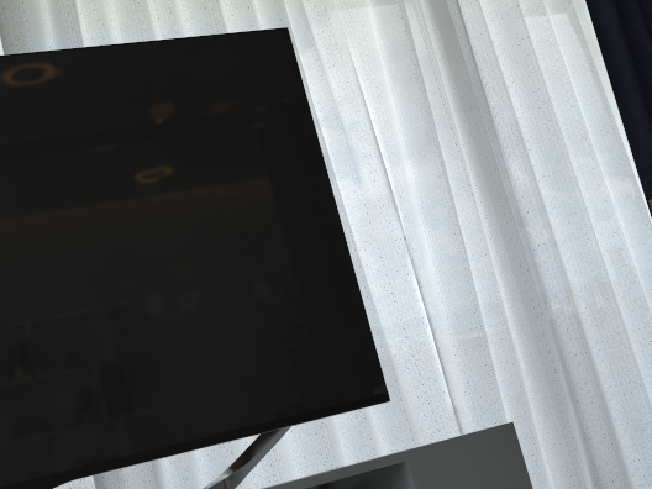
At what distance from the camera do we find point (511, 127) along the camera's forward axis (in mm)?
3726

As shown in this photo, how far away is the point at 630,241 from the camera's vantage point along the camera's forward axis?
3.80m

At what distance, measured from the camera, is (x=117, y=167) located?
1.81 m

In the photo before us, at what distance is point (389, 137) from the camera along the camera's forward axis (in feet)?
11.6

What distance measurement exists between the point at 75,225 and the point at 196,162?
24 cm

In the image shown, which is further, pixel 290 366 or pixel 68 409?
pixel 290 366

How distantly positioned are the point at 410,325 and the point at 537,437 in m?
0.54

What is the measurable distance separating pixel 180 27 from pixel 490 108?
1101 millimetres

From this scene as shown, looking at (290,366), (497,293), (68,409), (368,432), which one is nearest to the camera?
(68,409)

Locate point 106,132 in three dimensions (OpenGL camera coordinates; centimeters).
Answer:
(-37, 19, -182)

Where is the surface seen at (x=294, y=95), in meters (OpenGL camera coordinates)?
(-0.06, 0.27, -1.96)

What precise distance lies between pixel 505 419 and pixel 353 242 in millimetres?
718

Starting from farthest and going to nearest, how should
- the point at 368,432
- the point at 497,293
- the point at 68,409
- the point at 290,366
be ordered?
the point at 497,293, the point at 368,432, the point at 290,366, the point at 68,409

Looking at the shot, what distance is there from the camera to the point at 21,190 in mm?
1746

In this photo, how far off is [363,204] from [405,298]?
1.06ft

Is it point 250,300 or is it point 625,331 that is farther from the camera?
point 625,331

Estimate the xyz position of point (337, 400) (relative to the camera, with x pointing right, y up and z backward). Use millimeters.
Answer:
(19, -260, -1829)

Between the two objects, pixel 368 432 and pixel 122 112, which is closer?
pixel 122 112

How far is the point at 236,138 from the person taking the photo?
1.90 meters

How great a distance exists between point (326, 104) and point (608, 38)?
1128mm

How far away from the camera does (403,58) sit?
3624 mm

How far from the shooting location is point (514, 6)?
3829 mm

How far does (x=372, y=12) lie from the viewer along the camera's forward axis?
12.2 feet
